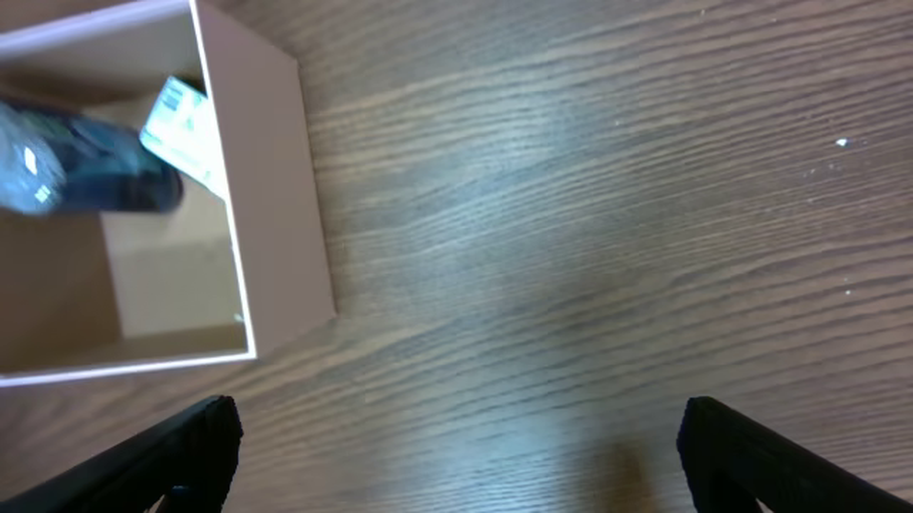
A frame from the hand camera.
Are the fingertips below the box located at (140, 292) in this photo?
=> yes
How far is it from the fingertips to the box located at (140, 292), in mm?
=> 360
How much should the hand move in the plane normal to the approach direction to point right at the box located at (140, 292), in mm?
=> 246 left, 105 down
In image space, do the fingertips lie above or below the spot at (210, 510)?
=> above
